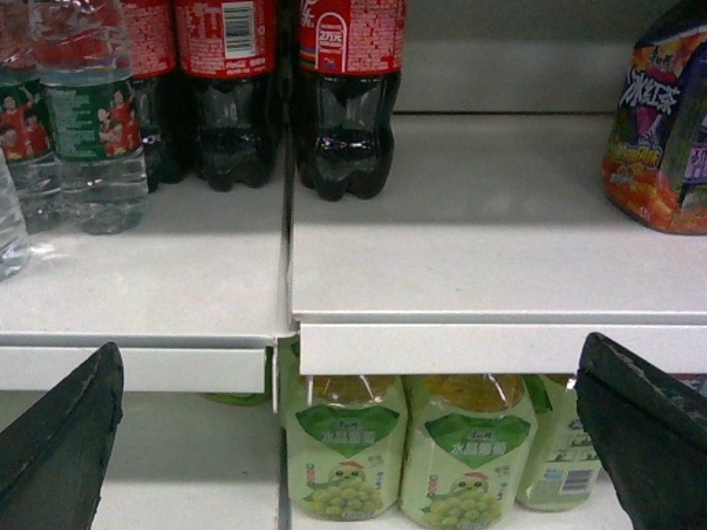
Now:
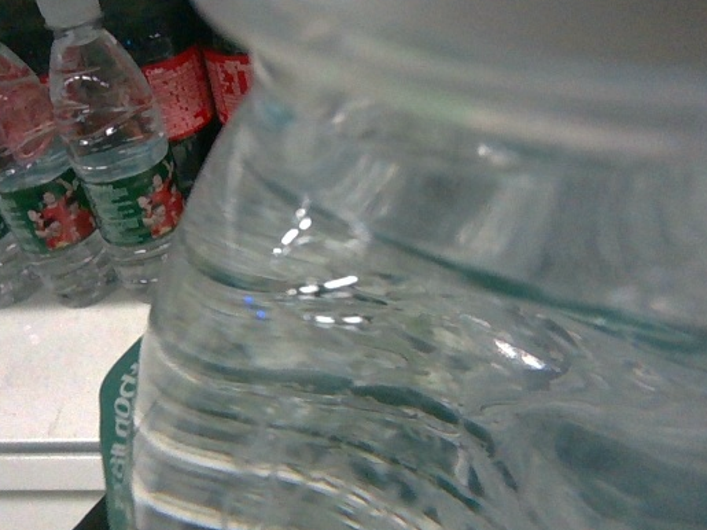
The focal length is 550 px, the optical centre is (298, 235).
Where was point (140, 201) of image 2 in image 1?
[100, 113]
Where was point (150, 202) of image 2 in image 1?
[109, 117]
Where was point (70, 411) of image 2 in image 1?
out of view
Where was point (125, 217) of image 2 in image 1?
[83, 128]
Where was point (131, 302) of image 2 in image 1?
[74, 234]
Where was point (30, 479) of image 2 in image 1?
out of view
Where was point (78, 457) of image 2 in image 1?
[1, 354]
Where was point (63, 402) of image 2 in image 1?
out of view
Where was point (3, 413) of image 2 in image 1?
out of view
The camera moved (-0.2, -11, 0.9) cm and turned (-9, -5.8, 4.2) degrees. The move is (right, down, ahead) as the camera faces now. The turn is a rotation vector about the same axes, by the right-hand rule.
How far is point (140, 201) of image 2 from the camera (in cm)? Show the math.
Same point in image 1: (100, 113)
Lens distortion: small
With the camera's turn undone = (100, 113) rotated by (9, 5.8, -4.2) degrees = (142, 37)
Disparity in y = 37 − 201 = -164 px
Pixels from centre = 37 − 235 = -198 px
Depth = (focal length × move down − pixels from centre × move ahead) ÷ disparity = (550 × (-11) − (-198) × 0.9) ÷ (-164) = (-6050 − (-178.2)) ÷ (-164) = -5871.8 ÷ (-164) = 35.8 cm
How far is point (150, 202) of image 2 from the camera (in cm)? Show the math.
Same point in image 1: (109, 117)
Lens distortion: small
With the camera's turn undone = (109, 117) rotated by (9, 5.8, -4.2) degrees = (151, 41)
Disparity in y = 41 − 202 = -161 px
Pixels from centre = 41 − 235 = -194 px
Depth = (focal length × move down − pixels from centre × move ahead) ÷ disparity = (550 × (-11) − (-194) × 0.9) ÷ (-161) = (-6050 − (-174.6)) ÷ (-161) = -5875.4 ÷ (-161) = 36.5 cm
